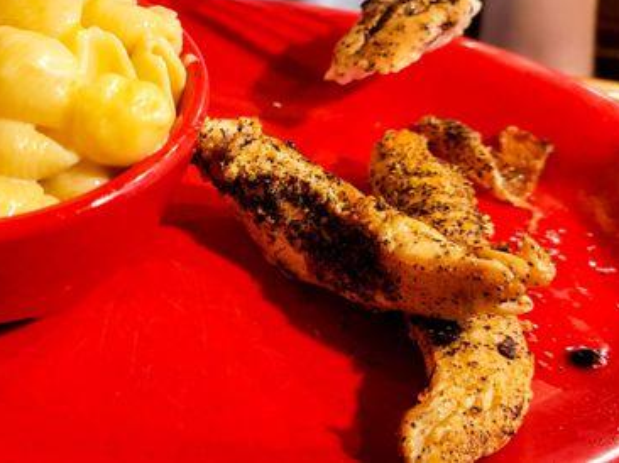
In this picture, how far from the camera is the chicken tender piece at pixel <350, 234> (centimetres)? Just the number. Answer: 36.7
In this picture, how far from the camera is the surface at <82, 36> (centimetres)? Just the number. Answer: 35.0
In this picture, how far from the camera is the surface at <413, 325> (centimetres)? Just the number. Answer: 35.8
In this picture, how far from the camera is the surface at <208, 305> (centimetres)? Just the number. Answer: 37.3
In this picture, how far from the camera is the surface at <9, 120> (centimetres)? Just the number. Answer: 33.2
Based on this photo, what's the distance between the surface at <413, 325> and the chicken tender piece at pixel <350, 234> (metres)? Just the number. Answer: 0.029
